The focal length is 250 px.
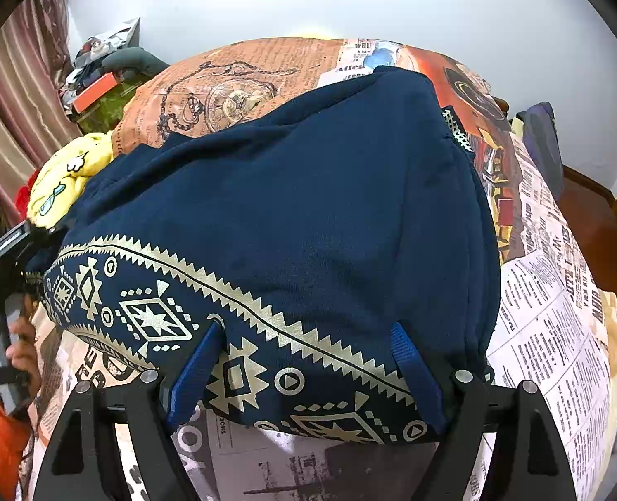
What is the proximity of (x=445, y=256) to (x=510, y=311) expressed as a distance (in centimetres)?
7.8

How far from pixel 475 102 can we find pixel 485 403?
18.06 inches

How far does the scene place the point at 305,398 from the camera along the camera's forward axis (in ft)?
0.30

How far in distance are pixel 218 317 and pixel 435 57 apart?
22.36 inches

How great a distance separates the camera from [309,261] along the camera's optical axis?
4.22 inches

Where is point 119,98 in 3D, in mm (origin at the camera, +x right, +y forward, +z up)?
(-1042, 930, 863)

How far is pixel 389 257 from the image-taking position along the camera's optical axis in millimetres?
106

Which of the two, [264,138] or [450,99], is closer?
[264,138]

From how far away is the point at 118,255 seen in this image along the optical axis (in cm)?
11.8

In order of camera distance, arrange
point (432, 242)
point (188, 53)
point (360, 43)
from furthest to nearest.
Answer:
point (188, 53), point (360, 43), point (432, 242)

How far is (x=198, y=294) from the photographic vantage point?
0.358 ft

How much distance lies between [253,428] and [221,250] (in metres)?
0.09

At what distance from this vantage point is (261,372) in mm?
96

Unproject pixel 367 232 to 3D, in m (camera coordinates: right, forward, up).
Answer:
(0.026, 0.109, 0.008)

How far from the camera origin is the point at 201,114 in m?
0.37

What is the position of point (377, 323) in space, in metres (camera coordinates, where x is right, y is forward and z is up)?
(0.028, 0.098, -0.029)

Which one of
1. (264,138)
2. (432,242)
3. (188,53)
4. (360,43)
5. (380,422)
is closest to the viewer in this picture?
(380,422)

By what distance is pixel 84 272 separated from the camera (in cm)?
11.7

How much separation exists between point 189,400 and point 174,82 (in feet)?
1.69

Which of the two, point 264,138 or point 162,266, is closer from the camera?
point 162,266

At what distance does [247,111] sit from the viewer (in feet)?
1.22

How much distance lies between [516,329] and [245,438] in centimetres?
16.5

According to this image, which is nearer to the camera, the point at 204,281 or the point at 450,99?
the point at 204,281
